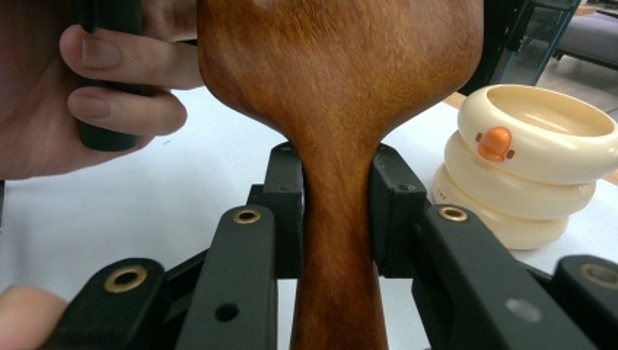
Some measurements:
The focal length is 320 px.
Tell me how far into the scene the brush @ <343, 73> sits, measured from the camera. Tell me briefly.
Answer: The brush @ <343, 73> sits about 3.4 inches away.
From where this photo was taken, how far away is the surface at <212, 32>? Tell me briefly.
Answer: 3.2 inches.
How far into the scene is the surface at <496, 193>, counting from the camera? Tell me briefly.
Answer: About 8.5 inches.
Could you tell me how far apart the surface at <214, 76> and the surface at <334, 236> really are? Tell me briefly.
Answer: Around 2.1 inches, point to point.
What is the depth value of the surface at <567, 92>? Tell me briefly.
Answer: That's 99.9 inches.
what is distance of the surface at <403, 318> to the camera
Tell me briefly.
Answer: That's 7.7 inches.
